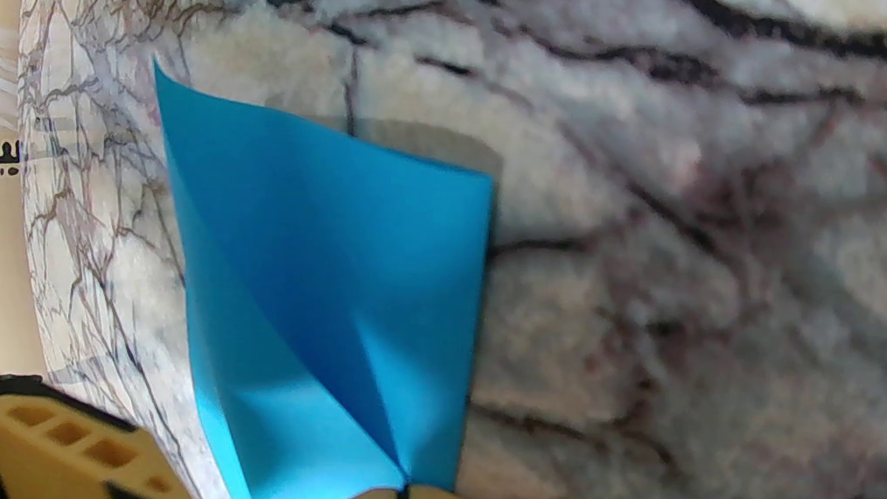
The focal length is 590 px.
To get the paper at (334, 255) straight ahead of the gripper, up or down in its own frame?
up
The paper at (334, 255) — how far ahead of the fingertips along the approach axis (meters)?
0.023 meters
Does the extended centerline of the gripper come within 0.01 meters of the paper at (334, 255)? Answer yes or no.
no
